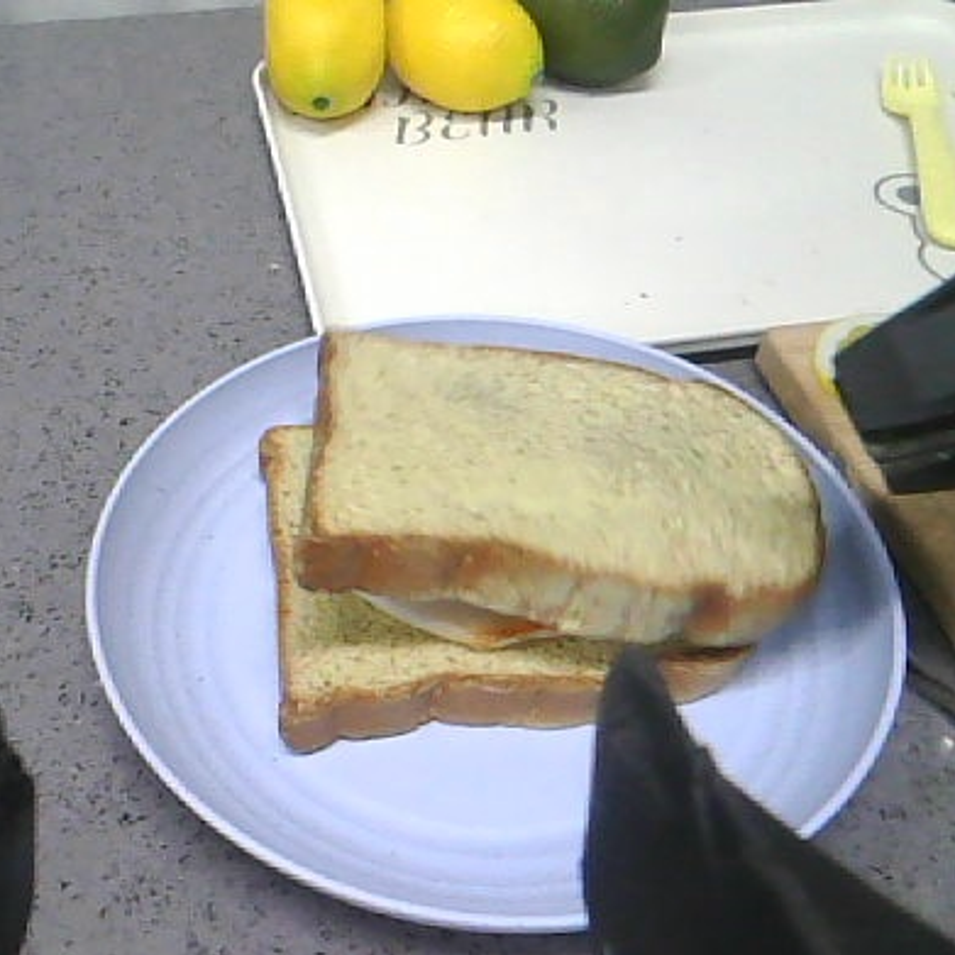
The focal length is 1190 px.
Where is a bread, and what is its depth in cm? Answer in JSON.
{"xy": [589, 499], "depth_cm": 31.5}
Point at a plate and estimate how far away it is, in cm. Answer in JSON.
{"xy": [438, 824], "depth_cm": 31.2}
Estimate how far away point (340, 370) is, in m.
0.36
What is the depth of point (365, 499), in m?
0.30
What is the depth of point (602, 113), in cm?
57.5
